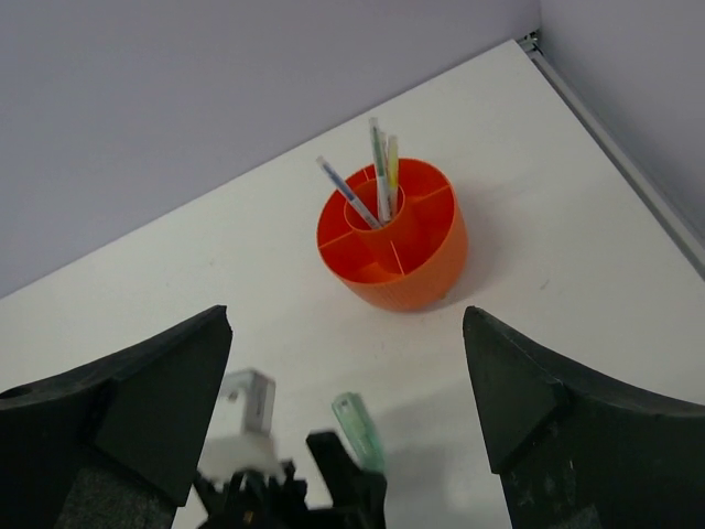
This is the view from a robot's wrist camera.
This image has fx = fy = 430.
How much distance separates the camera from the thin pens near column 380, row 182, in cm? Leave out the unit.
40.6
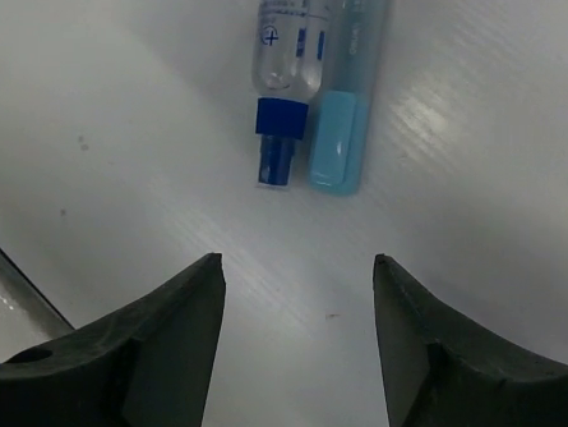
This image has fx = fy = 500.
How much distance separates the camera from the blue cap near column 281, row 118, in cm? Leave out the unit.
21.9
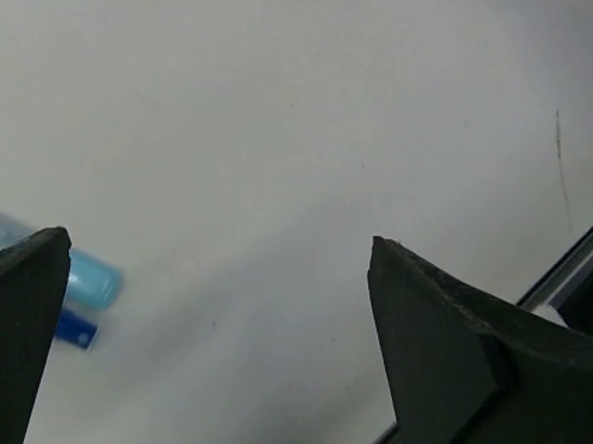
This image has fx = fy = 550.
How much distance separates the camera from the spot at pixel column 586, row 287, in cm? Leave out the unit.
41.7
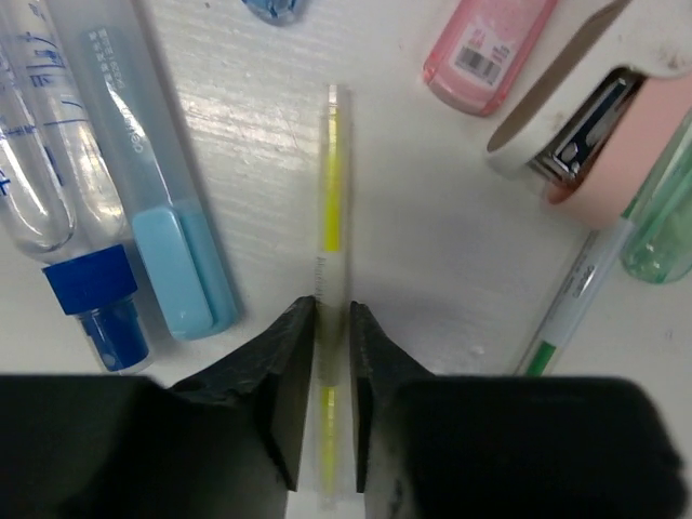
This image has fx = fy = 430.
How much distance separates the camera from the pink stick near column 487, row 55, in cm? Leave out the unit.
12.3
